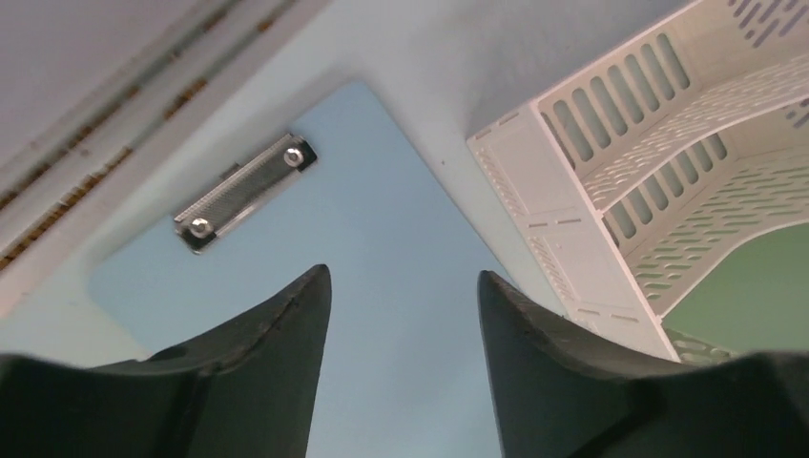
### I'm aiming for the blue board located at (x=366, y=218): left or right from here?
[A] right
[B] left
[B] left

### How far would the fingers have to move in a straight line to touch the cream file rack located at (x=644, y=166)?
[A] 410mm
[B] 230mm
[B] 230mm

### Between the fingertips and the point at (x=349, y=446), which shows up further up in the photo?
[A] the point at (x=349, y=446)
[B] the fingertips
[B] the fingertips

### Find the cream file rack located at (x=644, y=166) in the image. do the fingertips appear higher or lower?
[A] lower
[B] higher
[A] lower

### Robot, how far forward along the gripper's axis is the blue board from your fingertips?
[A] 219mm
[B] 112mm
[B] 112mm

